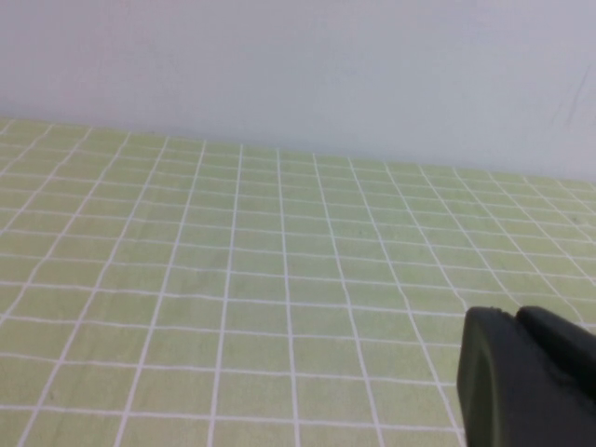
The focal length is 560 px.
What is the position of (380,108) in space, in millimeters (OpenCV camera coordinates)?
(114, -163, 747)

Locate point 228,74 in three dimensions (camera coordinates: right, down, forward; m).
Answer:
(-0.085, -0.201, 0.725)

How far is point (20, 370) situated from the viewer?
380 millimetres

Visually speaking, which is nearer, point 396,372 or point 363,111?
point 396,372

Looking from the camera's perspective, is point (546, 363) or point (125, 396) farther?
point (125, 396)

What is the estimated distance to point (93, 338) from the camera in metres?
0.42

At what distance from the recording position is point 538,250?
0.61 meters

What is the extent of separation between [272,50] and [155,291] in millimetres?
372

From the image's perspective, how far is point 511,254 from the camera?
592mm

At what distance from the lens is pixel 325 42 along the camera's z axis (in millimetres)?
699

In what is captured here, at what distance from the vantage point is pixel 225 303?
0.47 meters

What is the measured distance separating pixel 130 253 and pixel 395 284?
24.7cm

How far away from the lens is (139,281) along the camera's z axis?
485 millimetres

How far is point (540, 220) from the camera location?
68.1 cm

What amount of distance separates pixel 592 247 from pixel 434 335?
0.906 feet

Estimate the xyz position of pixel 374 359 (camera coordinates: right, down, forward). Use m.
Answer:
(0.061, 0.099, 0.430)

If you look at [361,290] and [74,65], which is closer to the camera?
[361,290]

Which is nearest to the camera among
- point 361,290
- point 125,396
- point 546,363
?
point 546,363

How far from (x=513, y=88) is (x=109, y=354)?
0.59 metres

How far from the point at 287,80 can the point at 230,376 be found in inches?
17.57

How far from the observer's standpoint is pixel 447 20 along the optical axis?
0.68 m

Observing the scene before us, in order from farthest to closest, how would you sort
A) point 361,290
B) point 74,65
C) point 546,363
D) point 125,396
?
point 74,65 → point 361,290 → point 125,396 → point 546,363

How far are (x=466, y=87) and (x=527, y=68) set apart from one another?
7.6 cm
